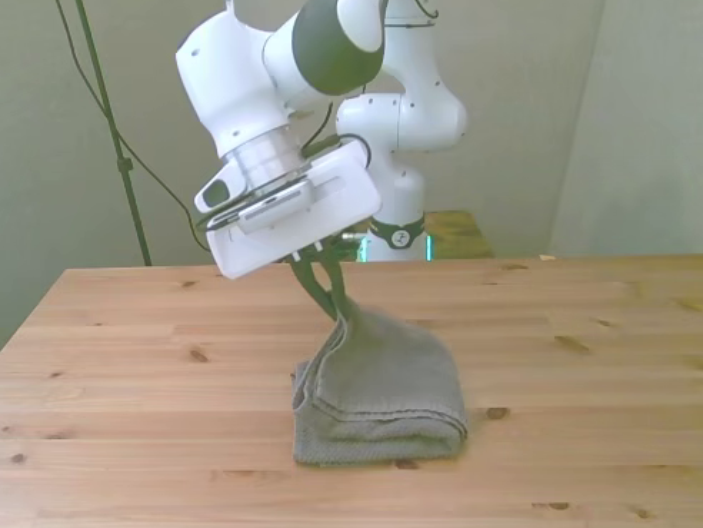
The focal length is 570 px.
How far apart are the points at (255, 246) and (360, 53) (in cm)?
22.8
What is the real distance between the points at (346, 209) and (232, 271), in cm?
14.8
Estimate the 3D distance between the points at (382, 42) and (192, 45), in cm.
19.2
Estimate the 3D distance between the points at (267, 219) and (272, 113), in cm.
11.2
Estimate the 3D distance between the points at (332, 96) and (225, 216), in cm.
17.3
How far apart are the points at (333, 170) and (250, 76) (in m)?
0.13
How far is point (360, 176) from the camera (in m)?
0.60
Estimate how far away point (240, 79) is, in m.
0.57
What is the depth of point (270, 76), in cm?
61.3
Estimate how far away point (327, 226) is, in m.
0.62
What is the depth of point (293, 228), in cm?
62.7
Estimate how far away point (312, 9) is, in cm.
54.8
